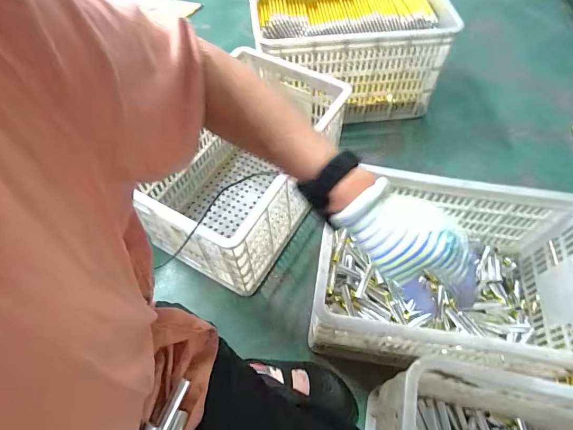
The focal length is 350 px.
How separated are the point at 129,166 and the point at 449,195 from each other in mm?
575

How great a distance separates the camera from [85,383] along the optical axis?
0.678 ft

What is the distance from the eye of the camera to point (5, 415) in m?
0.16

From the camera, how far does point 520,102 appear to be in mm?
1075

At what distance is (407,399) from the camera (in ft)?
1.43

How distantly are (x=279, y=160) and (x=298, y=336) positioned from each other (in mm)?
527

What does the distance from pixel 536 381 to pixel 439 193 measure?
0.34m

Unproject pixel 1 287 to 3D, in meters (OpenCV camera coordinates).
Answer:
(-0.129, 0.033, 0.165)

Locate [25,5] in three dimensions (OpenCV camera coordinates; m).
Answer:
(-0.125, -0.101, 0.176)

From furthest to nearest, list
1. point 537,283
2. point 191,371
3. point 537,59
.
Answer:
point 537,59
point 537,283
point 191,371

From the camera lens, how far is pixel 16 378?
167 mm

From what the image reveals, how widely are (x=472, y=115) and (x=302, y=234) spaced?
648 mm

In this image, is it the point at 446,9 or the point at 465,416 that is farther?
the point at 446,9

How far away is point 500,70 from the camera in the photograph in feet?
4.59

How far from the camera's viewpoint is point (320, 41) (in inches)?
33.47

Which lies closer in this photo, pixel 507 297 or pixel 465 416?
pixel 465 416

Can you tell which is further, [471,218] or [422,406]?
[471,218]

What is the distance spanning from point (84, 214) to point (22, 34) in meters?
0.10

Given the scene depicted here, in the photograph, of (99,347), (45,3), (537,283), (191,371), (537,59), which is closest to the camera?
(45,3)

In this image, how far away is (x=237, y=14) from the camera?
151.8 cm

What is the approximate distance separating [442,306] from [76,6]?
69.6 centimetres

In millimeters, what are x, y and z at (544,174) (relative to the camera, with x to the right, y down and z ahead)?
(761, -119, 995)

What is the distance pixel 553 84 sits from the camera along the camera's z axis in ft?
4.35
